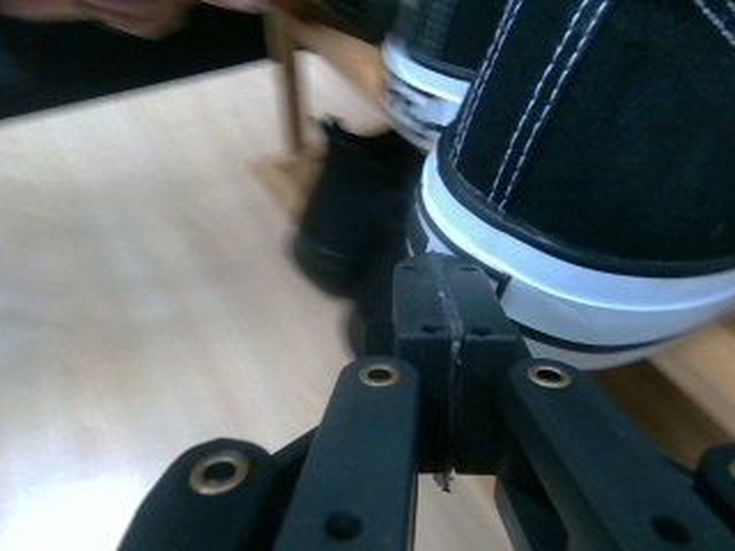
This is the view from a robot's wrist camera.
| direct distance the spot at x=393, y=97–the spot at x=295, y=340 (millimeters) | 216 |
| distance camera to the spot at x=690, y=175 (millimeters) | 126 |
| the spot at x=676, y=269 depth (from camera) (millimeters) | 136 |
